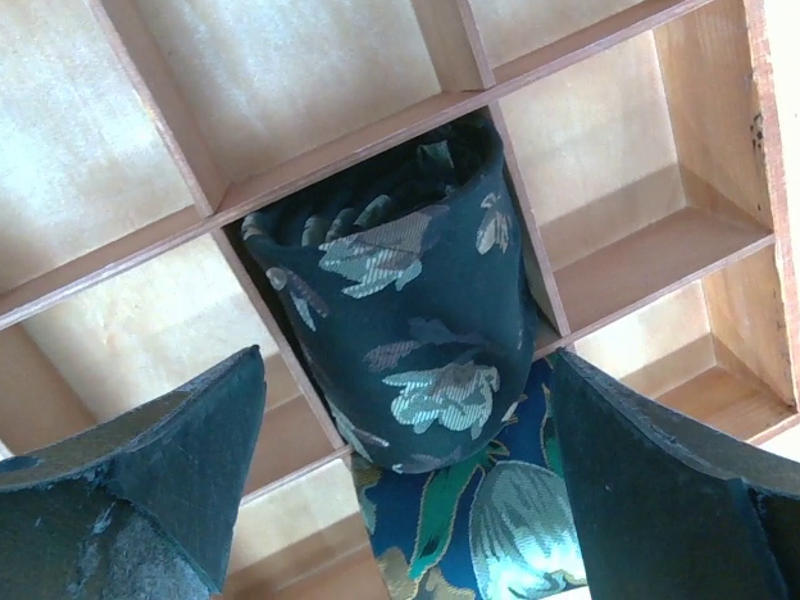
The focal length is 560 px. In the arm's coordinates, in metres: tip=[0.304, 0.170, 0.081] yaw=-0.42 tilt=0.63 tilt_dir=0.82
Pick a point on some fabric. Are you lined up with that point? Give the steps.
Fabric: at (385, 250)
Spot straight below the gripper: (407, 361)
Error right in the picture ≈ -0.009 m
Error up in the picture ≈ 0.034 m
Picture right, in the arm's axes = (cos(yaw), sin(yaw)) = (cos(-0.42), sin(-0.42)) = (0.913, -0.408)
Picture up, in the arm's axes = (-sin(yaw), cos(yaw)) = (0.408, 0.913)
Move = error right * picture right + error up * picture up = -0.009 * (0.913, -0.408) + 0.034 * (0.408, 0.913) = (0.006, 0.035) m
Target = tip + move = (0.304, 0.170) + (0.006, 0.035) = (0.310, 0.205) m
Distance to move = sqrt(0.006^2 + 0.035^2) = 0.036 m
Lined up (within 0.02 m)? 0.036 >= 0.02, so no
